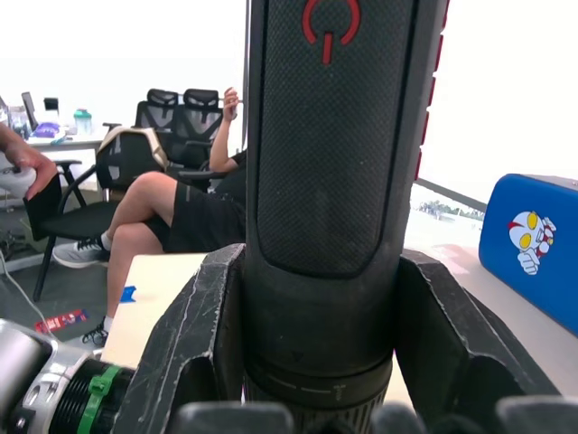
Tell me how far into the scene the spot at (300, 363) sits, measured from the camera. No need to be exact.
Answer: 74 millimeters
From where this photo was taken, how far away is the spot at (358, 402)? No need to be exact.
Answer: 78 millimeters
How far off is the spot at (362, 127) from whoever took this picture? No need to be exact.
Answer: 60 millimeters
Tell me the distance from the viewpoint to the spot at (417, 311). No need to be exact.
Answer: 72 millimeters
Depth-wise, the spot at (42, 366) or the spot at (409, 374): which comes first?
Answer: the spot at (409, 374)
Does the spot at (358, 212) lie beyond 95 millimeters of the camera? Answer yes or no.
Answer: no
